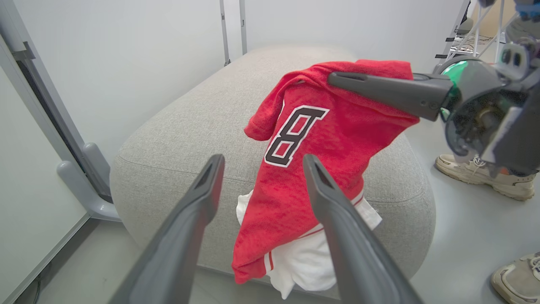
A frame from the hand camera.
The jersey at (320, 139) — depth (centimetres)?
17.7
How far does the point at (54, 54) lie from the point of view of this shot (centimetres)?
43.2
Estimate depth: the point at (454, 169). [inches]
29.2
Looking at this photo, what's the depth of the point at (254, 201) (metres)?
0.202
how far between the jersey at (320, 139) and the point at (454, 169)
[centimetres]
86.3
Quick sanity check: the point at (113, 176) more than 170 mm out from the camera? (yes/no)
Yes.
